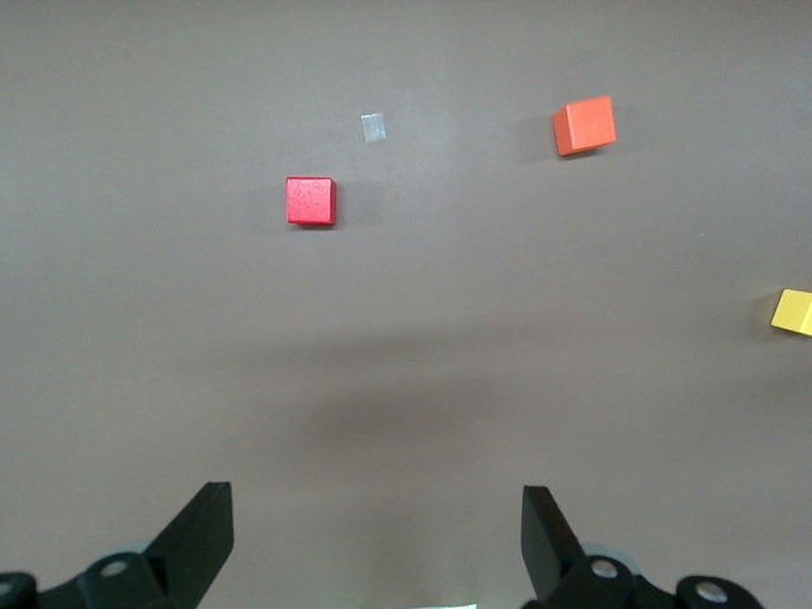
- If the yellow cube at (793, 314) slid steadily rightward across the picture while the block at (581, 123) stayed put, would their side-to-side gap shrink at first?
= no
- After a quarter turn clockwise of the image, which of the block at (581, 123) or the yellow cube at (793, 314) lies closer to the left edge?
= the yellow cube
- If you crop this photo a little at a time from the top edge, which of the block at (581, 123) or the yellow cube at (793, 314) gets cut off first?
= the block
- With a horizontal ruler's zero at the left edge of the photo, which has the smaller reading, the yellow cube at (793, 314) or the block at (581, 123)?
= the block
